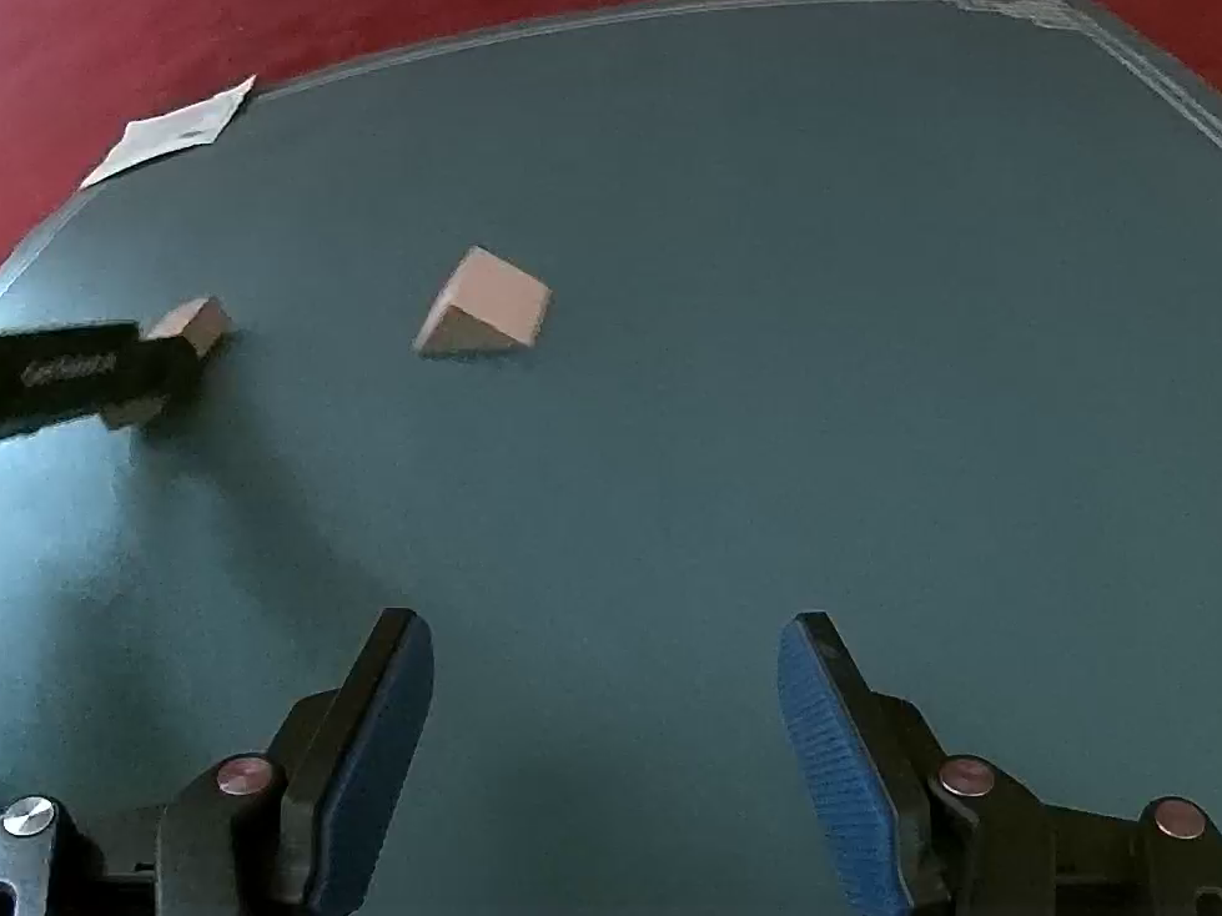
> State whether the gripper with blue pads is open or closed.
Open
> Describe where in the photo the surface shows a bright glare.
Along the left side
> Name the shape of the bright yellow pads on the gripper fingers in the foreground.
The pads are blue, not yellow; they're long and tapered
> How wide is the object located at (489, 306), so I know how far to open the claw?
3.4 cm
